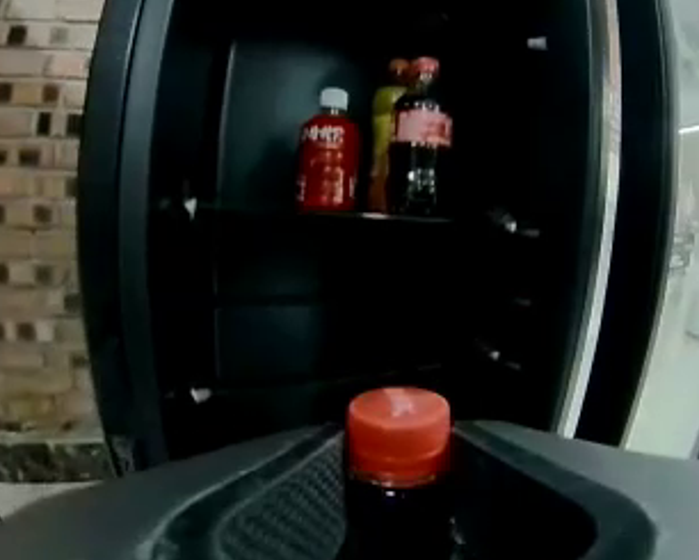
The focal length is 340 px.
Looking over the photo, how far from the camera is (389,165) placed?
0.31m

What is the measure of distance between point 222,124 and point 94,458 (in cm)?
88.8

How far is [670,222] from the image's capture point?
0.20 meters

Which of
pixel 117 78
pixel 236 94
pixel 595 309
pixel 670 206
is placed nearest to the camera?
pixel 117 78

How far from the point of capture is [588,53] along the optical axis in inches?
8.76

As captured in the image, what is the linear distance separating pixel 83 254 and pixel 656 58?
409 millimetres

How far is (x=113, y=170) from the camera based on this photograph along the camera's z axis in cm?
14.5

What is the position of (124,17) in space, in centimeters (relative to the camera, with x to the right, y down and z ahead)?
(-11.5, -12.5, 12.7)

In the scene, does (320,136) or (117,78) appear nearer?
(117,78)

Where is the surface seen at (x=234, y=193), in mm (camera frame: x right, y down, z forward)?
(-155, -113, 441)

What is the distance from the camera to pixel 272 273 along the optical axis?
1.654ft

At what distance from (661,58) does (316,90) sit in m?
0.40

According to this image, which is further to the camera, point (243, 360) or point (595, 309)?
point (243, 360)

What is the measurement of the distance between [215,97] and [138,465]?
40.3cm

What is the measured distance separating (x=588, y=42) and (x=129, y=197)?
365 mm

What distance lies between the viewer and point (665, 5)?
0.16 metres

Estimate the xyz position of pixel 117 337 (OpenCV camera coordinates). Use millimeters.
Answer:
(-120, 31, 163)

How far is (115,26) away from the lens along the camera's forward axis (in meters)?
0.13

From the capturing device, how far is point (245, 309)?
1.636ft

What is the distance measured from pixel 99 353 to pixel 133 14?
171mm

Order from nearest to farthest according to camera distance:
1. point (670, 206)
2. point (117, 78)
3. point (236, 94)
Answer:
1. point (117, 78)
2. point (670, 206)
3. point (236, 94)

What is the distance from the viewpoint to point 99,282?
155mm

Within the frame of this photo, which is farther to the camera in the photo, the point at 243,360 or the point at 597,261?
the point at 243,360
